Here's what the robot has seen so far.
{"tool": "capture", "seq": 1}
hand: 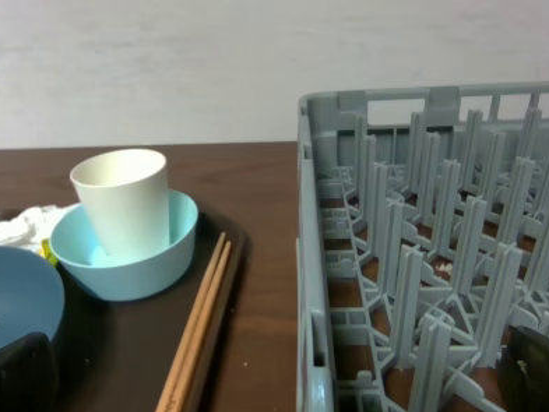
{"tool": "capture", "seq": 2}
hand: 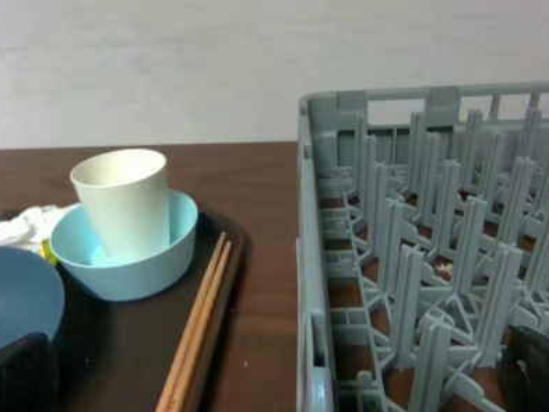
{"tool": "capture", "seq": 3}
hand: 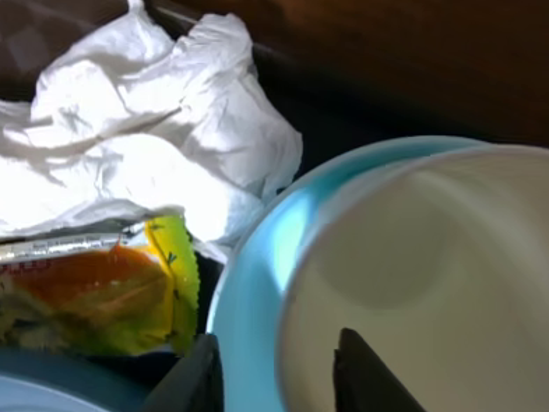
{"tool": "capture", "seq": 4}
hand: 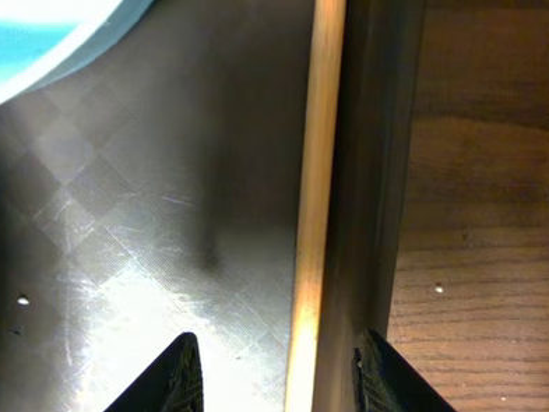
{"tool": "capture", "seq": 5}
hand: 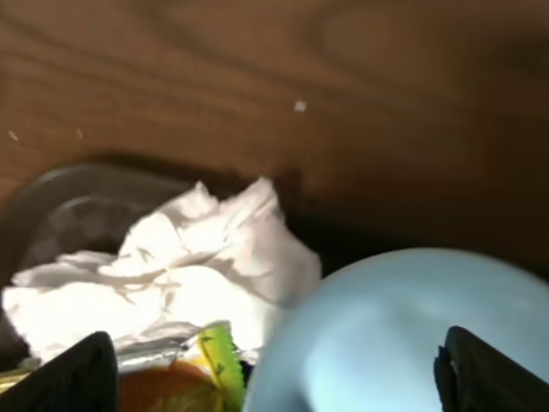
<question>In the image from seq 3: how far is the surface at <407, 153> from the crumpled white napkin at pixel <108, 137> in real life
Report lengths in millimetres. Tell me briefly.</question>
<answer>~83 mm</answer>
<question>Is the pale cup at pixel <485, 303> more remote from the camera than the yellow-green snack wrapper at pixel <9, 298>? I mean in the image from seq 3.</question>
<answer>no</answer>
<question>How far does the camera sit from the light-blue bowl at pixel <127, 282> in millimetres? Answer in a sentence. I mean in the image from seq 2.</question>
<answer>It's roughly 340 mm from the lens.</answer>
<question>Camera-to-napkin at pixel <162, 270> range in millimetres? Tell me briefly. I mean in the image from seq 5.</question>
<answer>Estimated at 174 mm.</answer>
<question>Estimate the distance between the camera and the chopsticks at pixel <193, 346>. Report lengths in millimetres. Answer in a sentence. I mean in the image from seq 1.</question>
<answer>It's 309 mm away.</answer>
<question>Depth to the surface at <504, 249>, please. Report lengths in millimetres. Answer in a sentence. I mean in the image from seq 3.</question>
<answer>The depth is 121 mm.</answer>
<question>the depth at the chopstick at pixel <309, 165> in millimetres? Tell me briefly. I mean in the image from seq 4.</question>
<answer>About 108 mm from the camera.</answer>
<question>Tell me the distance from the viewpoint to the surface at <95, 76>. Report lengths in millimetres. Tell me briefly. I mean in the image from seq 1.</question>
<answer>About 595 mm.</answer>
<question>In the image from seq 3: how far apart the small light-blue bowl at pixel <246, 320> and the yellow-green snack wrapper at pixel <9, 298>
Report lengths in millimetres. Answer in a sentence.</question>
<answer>The distance is about 86 mm.</answer>
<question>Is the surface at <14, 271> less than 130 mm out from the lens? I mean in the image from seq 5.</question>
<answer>no</answer>
